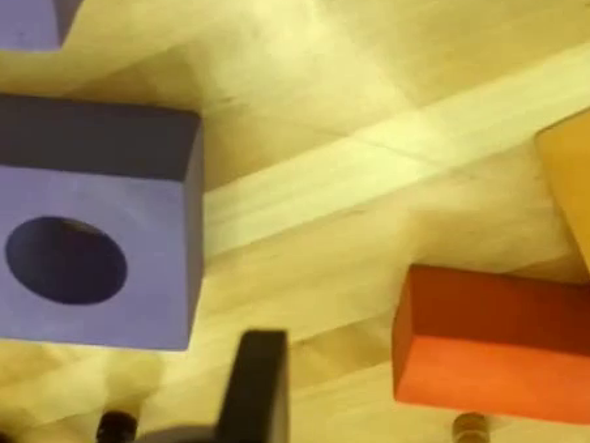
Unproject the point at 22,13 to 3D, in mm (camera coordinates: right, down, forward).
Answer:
(-69, -53, 255)

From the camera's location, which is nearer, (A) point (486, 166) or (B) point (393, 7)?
(B) point (393, 7)

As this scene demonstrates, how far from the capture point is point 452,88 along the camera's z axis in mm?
298

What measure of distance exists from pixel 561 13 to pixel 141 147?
13.2 centimetres

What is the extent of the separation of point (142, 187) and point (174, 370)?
12.7 cm

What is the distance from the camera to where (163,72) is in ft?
0.999

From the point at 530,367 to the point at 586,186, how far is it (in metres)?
0.068

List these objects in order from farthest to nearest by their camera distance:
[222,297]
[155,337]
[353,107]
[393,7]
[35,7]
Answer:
1. [222,297]
2. [155,337]
3. [353,107]
4. [393,7]
5. [35,7]

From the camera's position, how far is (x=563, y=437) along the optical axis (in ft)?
1.322

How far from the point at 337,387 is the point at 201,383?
56 mm

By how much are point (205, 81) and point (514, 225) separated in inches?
4.58

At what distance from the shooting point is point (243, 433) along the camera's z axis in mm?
123

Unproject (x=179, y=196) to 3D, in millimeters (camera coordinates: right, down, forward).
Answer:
(-34, -7, 289)

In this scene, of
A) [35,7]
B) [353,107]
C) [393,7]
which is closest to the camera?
[35,7]

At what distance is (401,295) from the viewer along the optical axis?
349 millimetres

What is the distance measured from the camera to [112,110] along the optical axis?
1.018 feet

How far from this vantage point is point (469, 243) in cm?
33.7

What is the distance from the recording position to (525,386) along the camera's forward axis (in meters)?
0.326

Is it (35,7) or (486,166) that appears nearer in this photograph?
(35,7)

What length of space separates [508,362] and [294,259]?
0.085 metres

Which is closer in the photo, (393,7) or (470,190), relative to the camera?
(393,7)

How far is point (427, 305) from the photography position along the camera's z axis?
0.328 meters

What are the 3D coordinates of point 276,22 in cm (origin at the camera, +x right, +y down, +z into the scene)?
(-0.5, -5.9, 29.0)
